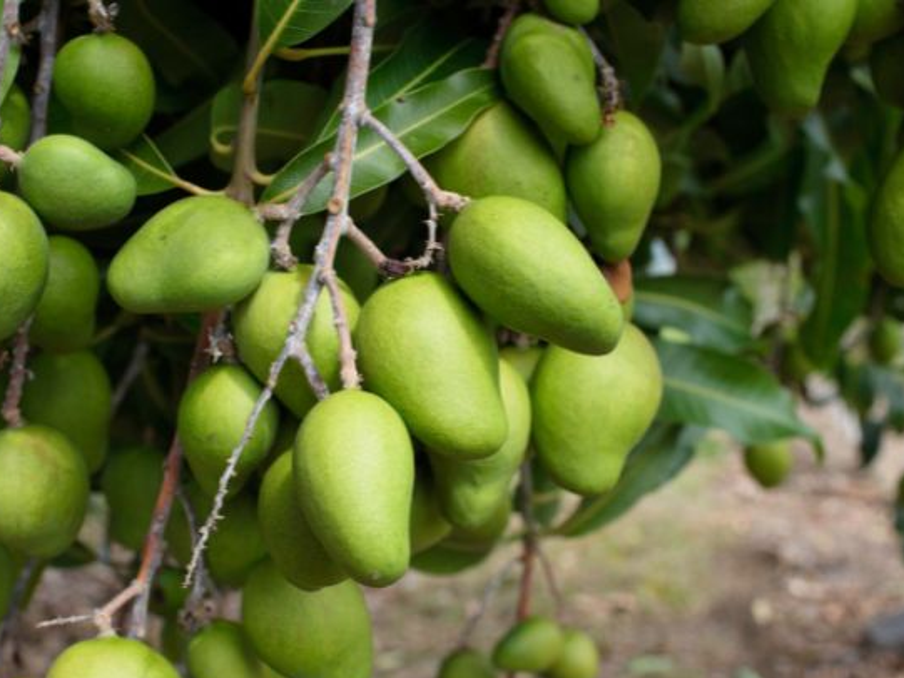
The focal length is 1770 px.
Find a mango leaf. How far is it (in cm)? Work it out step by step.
Pixel: (408, 124)
Endpoints: (264, 199), (495, 82)
Size in pixels = √((495 - 264)² + (199 - 82)²) = 259 px
Actual size ≈ 13.9 cm
Depth = focal length · actual size / size in pixels = 1770 · 13.9 / 259 = 95.0 cm
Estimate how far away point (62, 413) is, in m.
1.01
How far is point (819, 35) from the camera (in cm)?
95.1
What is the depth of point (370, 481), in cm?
80.2
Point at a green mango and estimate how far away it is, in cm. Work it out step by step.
Pixel: (358, 483)
Endpoints: (341, 393), (375, 586)
Size in pixels = √((375 - 341)² + (586 - 393)²) = 196 px
Actual size ≈ 9.0 cm
Depth = focal length · actual size / size in pixels = 1770 · 9.0 / 196 = 81.3 cm
